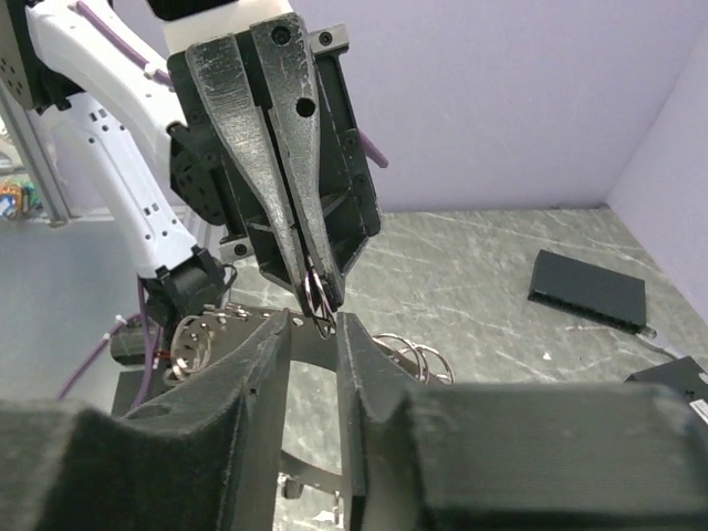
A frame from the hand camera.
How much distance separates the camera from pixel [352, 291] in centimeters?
72.5
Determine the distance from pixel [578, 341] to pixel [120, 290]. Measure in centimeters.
66.2
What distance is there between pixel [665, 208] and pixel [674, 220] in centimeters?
2.7
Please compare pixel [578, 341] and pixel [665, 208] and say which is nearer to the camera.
pixel [578, 341]
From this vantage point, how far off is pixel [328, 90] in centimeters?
21.3
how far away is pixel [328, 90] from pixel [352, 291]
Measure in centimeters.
52.5
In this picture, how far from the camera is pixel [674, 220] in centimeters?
79.6
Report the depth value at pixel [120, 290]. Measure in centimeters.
68.6
